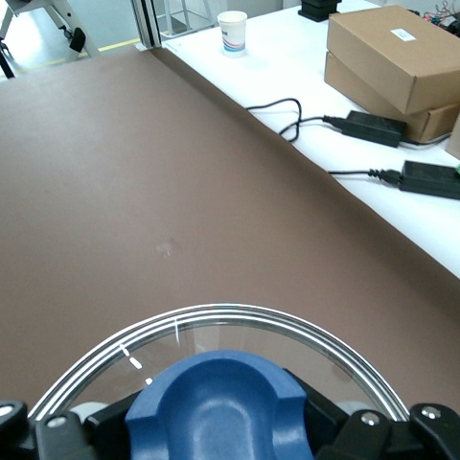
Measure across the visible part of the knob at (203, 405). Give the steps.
Actual size ≈ 5.3 cm
Edge pixels: (132, 405), (304, 405)
Size in the image = 304 - 132 = 172 px
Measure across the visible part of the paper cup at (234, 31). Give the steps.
Actual size ≈ 6.1 cm
Edge pixels: (220, 31), (245, 31)
Size in the image = 245 - 220 = 25 px
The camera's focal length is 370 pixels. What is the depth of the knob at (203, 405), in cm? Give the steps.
Distance from the camera = focal length * actual size / size in the image = 370 * 5.3 / 172 = 11.4 cm
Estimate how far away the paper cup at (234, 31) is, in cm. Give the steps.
Distance from the camera = focal length * actual size / size in the image = 370 * 6.1 / 25 = 90.3 cm
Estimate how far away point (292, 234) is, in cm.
53.0
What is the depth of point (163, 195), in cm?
59.2
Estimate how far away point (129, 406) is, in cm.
11.7
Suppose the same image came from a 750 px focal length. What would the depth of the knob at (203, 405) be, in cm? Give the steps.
Distance from the camera = focal length * actual size / size in the image = 750 * 5.3 / 172 = 23.1 cm
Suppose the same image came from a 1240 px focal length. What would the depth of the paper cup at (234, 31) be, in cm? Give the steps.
Distance from the camera = focal length * actual size / size in the image = 1240 * 6.1 / 25 = 302.6 cm
